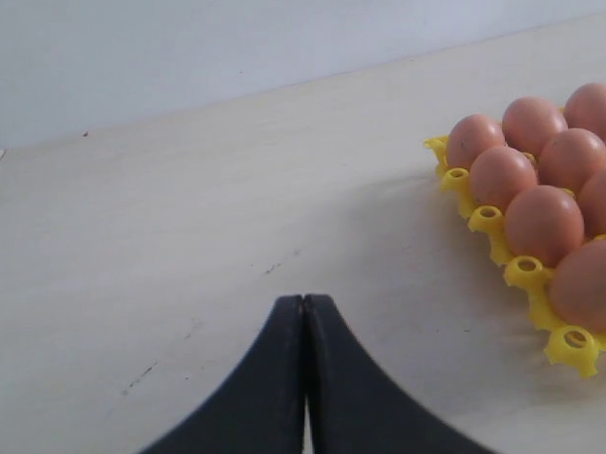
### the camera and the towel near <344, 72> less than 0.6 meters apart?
Not found.

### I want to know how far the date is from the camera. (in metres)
Not in frame.

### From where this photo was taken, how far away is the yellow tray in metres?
Roughly 0.303 meters.

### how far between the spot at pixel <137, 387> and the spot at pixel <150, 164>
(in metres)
Roughly 0.302 meters.

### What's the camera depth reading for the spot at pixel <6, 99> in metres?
Roughly 0.610 meters.

